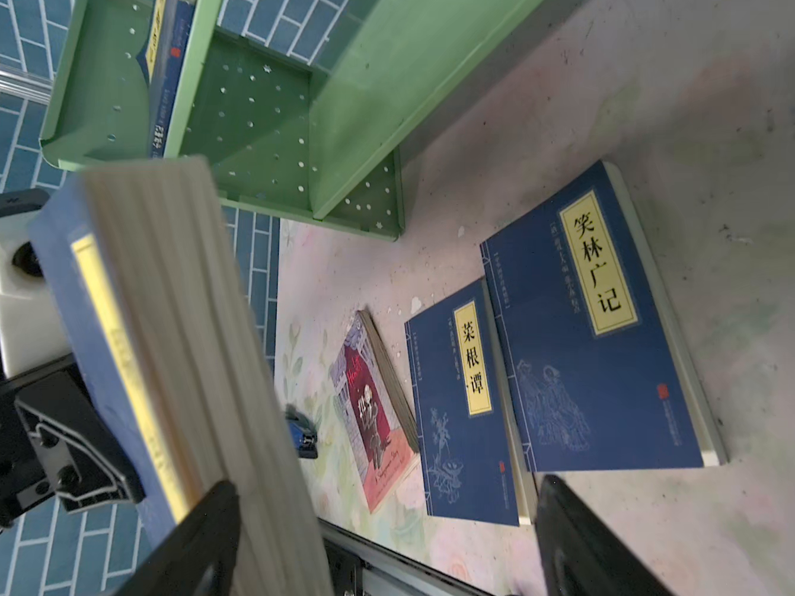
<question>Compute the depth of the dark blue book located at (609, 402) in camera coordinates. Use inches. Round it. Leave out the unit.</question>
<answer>10</answer>
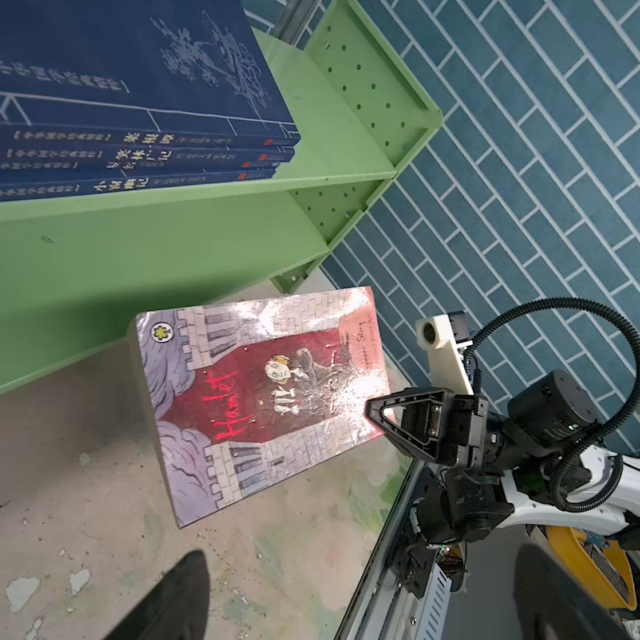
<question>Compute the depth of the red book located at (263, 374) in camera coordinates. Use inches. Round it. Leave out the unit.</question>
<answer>12</answer>
